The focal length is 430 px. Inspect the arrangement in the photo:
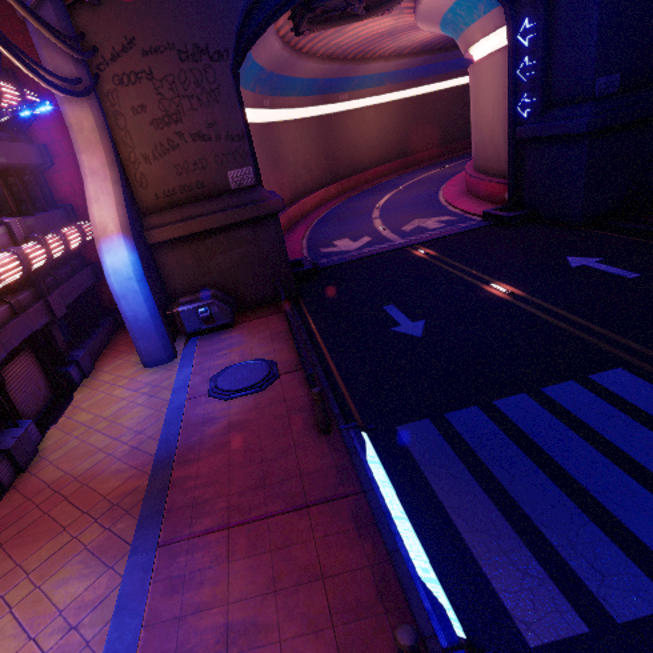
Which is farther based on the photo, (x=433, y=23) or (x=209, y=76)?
(x=433, y=23)

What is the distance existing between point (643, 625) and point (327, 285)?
15.3m

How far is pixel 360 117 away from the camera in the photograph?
160ft

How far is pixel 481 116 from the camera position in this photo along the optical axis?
2792cm

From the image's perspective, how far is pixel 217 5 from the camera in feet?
47.0

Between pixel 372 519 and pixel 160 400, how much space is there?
24.4 ft

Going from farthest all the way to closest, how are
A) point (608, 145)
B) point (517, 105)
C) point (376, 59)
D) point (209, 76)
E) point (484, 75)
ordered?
point (376, 59) > point (484, 75) > point (517, 105) > point (608, 145) > point (209, 76)

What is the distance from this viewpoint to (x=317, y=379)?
1116 centimetres

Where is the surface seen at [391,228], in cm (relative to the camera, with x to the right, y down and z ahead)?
(377, -581, 2682)

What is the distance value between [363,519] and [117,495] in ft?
16.8

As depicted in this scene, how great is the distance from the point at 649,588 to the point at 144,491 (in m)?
8.18

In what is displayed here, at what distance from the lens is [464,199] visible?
2962cm

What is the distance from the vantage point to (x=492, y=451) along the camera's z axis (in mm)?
7966

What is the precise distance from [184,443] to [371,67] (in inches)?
1812

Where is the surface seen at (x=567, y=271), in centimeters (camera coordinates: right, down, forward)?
(794, -176, 1519)

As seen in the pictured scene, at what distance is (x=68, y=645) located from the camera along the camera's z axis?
17.9 feet

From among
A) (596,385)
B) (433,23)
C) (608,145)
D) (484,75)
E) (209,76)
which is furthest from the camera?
(433,23)

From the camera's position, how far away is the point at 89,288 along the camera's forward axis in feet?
58.6

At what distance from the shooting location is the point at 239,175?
16.2 metres

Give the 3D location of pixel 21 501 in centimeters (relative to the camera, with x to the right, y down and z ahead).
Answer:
(-668, 385, 854)

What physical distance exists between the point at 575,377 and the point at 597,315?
10.8 ft

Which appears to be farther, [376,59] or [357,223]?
[376,59]

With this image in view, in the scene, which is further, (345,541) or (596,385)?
(596,385)
